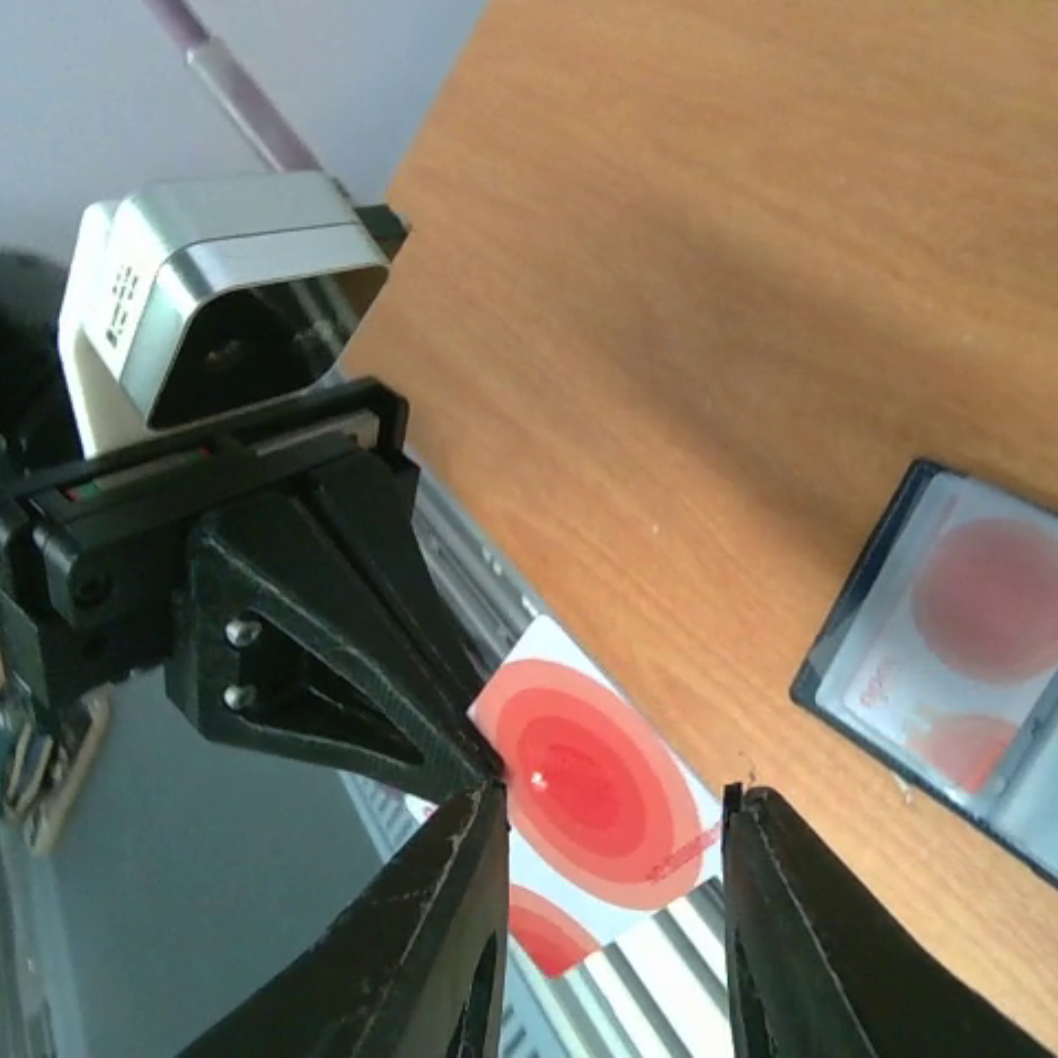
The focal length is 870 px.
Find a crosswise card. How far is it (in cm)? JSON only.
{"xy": [618, 827], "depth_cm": 15.8}
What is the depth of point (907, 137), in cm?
35.5
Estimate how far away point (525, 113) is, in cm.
53.4
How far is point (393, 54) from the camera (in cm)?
64.8
